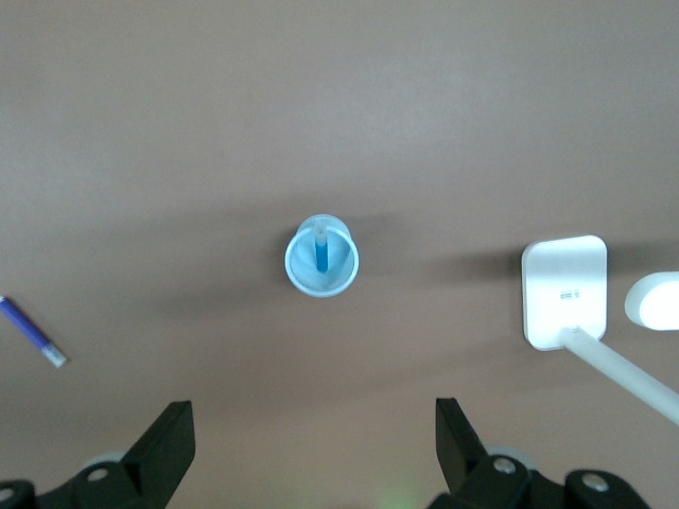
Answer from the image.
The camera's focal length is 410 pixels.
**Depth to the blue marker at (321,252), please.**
It's about 54.3 cm away.

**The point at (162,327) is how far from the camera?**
I'd estimate 62.2 cm.

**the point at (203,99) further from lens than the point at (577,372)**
nope

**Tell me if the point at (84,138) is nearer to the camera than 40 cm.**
nope

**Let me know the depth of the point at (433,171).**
I'd say 57.0 cm.

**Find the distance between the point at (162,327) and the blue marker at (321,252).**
Looks like 28.2 cm.

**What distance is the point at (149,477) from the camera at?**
11.5 cm or so.

